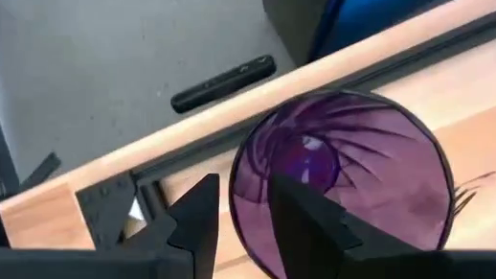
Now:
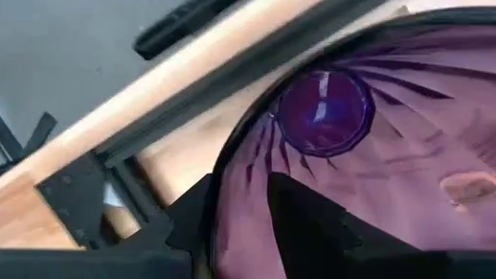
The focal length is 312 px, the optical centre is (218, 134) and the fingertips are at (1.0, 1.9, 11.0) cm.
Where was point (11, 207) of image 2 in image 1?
[43, 211]
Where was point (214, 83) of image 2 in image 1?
[231, 134]
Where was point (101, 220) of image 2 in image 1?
[121, 229]
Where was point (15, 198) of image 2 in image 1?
[49, 204]
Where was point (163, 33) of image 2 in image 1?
[194, 95]
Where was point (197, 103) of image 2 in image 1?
[217, 146]
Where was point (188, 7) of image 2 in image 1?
[216, 80]
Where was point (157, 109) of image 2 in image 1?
[185, 147]
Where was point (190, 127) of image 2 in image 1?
[206, 165]
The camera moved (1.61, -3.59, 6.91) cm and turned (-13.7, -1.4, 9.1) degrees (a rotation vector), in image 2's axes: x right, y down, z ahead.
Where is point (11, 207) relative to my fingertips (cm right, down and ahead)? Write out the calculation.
In image 1: (43, 211)
Lens distortion: small
Without the rotation = (43, 211) rotated by (13.7, 1.4, -9.1) degrees = (67, 159)
Parallax in x = 67 - 11 = 56 px
Pixels from centre = 67 - 218 = -151 px
Depth = (focal length * move right - pixels from centre * move ahead) / parallax = (312 * 1.61 - (-151) * 6.91) / 56 = (502.32 - (-1043.41)) / 56 = 1545.73 / 56 = 27.6 cm
Right of the camera: about -18.6 cm
Down from the camera: about 6.5 cm
Offset = (right, down, depth) - fingertips = (-18.6, 6.5, 27.6) - (1.0, 1.9, 11.0) = (-19.6, 4.6, 16.6) cm
Is that point where the fingertips would close? no
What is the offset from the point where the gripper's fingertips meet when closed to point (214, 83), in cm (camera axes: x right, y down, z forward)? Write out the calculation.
In image 1: (231, 134)
Lens distortion: small
Without the rotation = (231, 134) rotated by (13.7, 1.4, -9.1) degrees = (233, 55)
Parallax in y = 55 - 83 = -28 px
Pixels from centre = 55 - 134 = -79 px
Depth = (focal length * move down - pixels from centre * move ahead) / parallax = (312 * (-3.59) - (-79) * 6.91) / (-28) = (-1120.08 - (-545.89)) / (-28) = -574.19 / (-28) = 20.5 cm
Right of the camera = (x - centre x) * depth / focal length = (214 - 218) * 20.5 / 312 = -0.3 cm
Down from the camera = (y - centre y) * depth / focal length = (83 - 134) * 20.5 / 312 = -3.4 cm
Offset = (right, down, depth) - fingertips = (-0.3, -3.4, 20.5) - (1.0, 1.9, 11.0) = (-1.3, -5.3, 9.5) cm
Is that point where the fingertips would close? no
